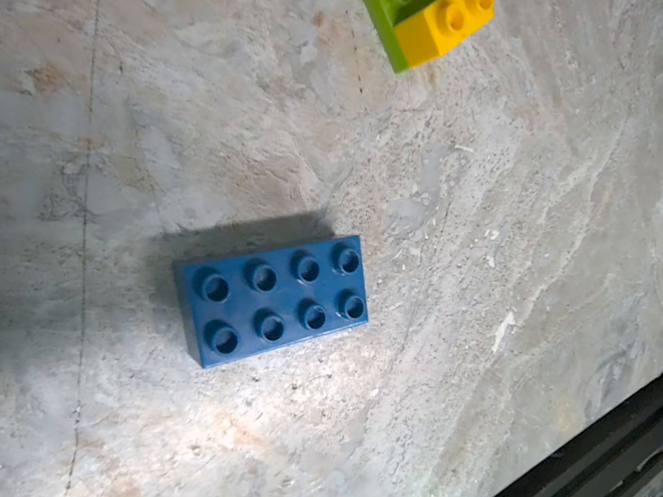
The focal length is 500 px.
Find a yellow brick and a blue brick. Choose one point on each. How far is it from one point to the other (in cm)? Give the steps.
Yellow brick: at (437, 29), depth ≈ 17.9 cm
Blue brick: at (260, 302), depth ≈ 16.4 cm
Offset in the image plane ≈ 11.1 cm
Depth offset = 17.9 - 16.4 = 1.5 cm
Straight-line distance = sqrt(offset in the image plane^2 + depth offset^2) = sqrt(11.1^2 + 1.5^2) = 11.2 cm
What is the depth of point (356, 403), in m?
0.21
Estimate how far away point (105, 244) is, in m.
0.15
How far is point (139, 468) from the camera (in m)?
0.17
